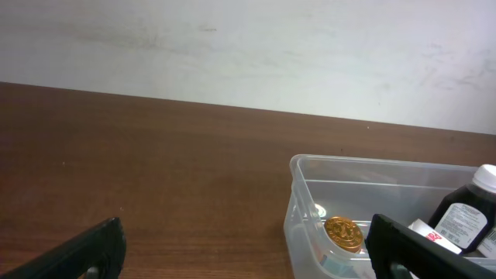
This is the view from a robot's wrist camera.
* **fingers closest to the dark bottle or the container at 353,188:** container
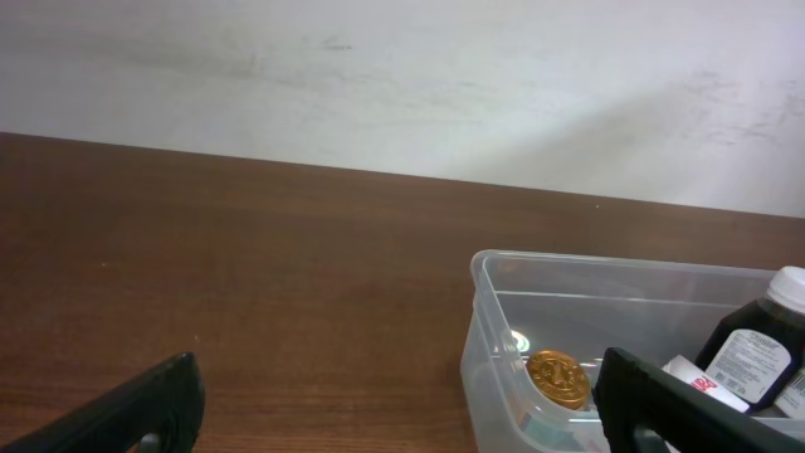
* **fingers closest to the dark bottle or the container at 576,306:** container
